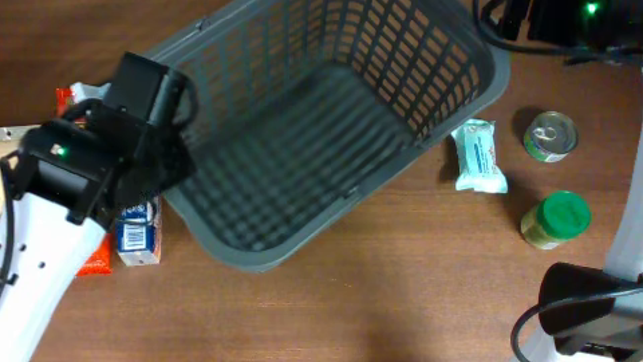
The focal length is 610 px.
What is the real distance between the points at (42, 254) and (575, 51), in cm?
53.8
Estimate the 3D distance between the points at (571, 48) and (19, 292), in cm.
55.0
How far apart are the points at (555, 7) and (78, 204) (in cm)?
48.4
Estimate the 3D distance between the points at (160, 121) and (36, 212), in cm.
13.6
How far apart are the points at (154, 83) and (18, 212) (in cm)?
14.6
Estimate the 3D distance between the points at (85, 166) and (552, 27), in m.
0.465
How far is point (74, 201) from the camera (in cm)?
42.4
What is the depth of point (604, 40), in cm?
55.6
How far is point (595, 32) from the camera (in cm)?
55.7
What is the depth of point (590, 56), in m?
0.618
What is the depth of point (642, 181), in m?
0.458
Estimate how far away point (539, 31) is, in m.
0.594
